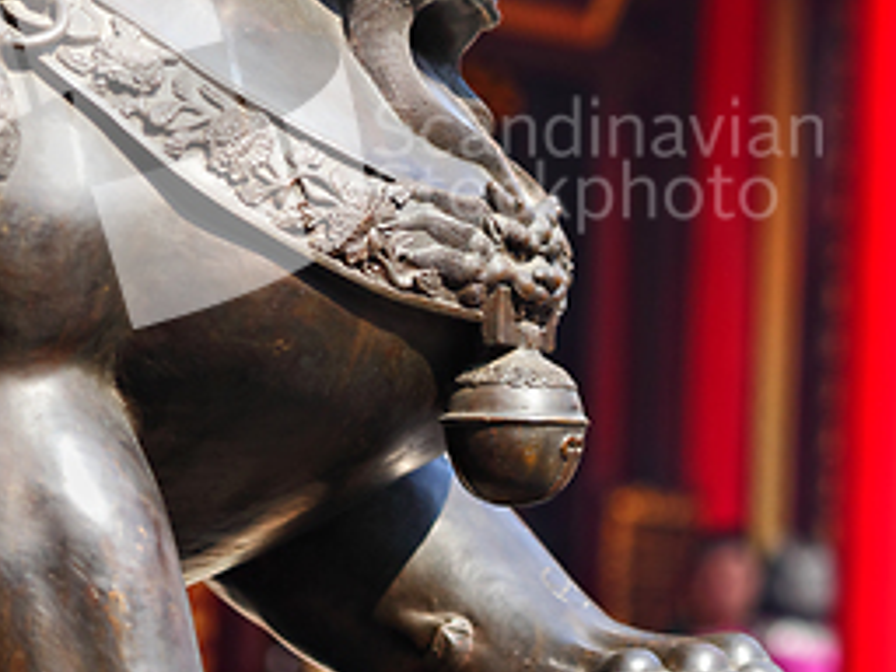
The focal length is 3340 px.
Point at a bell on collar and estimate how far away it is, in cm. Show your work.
Location: (516, 428)
Opposite edges: (512, 502), (519, 348)
Span in the image = sqrt((519 - 512)^2 + (502 - 348)^2) = 154 px
Real span ≈ 13.0 cm
Depth = focal length * real span / span in the image = 3340 * 13.0 / 154 = 281.9 cm
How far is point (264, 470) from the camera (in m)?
2.85
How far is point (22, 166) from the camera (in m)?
2.72
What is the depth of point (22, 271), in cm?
269.7
